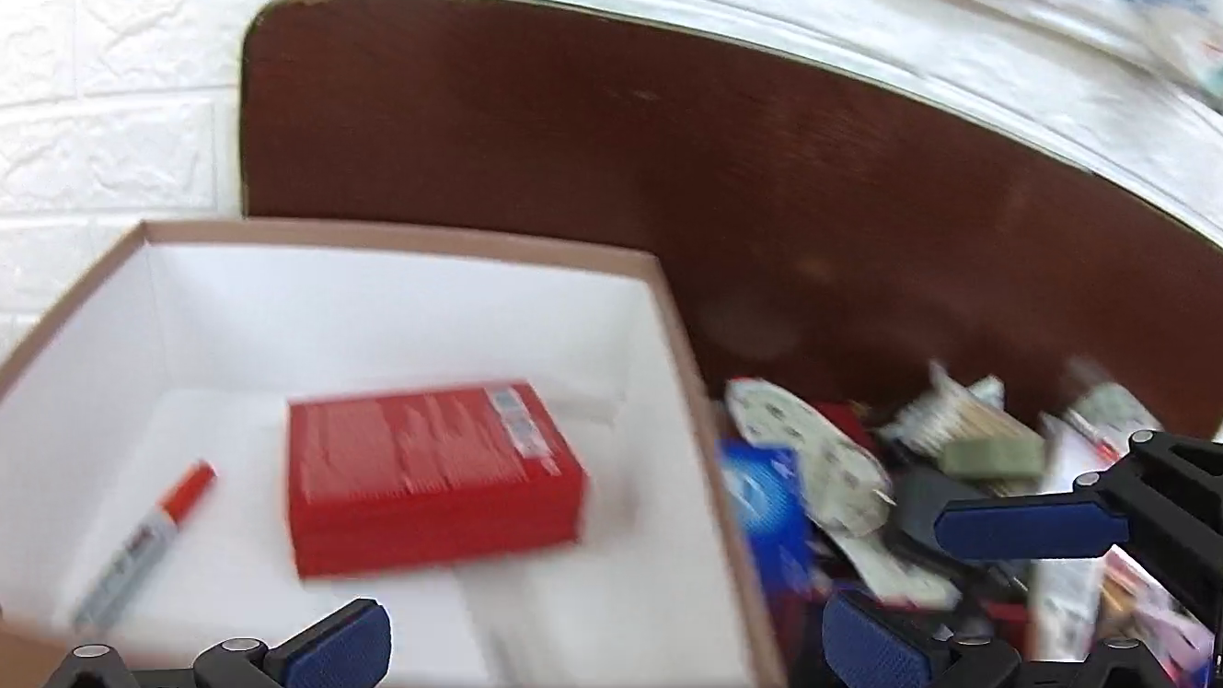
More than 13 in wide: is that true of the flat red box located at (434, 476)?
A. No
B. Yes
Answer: A
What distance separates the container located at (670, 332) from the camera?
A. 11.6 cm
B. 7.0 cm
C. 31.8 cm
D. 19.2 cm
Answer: C
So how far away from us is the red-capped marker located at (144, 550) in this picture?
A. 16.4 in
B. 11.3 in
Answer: B
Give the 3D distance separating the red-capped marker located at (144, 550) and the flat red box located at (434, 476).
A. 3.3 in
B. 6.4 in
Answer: B
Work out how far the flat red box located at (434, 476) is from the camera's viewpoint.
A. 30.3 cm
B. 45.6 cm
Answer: A
